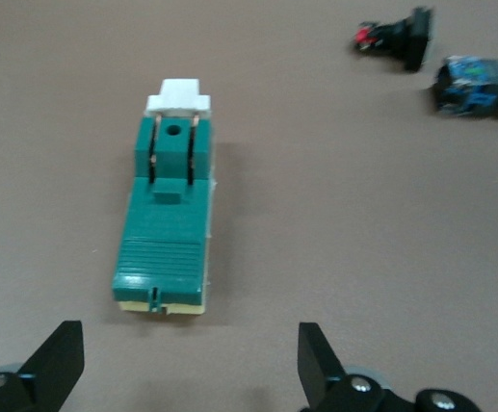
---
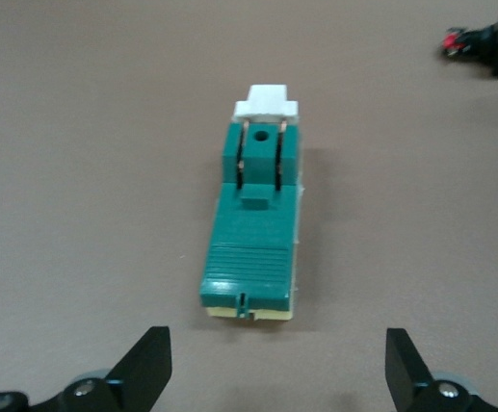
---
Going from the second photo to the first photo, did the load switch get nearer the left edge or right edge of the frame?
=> Left edge
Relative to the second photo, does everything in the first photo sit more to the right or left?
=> Left
